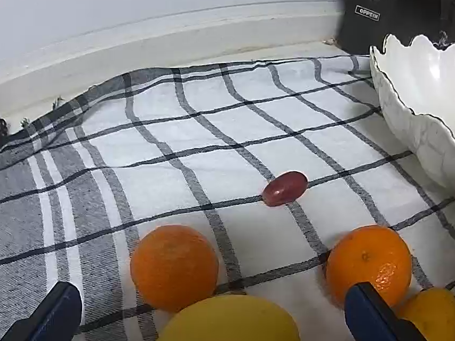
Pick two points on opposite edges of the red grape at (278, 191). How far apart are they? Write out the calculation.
True size ≈ 3.5 cm
Endpoints: (262, 200), (307, 178)
Apparent size = √((307 - 262)² + (200 - 178)²) = 50 px
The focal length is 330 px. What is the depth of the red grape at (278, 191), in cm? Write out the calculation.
Distance from the camera = focal length · true size / apparent size = 330 · 3.5 / 50 = 23.1 cm
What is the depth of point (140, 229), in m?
0.21
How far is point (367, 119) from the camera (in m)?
0.30
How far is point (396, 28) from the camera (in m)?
0.34
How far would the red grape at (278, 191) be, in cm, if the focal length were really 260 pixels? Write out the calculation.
Distance from the camera = focal length · true size / apparent size = 260 · 3.5 / 50 = 18.2 cm
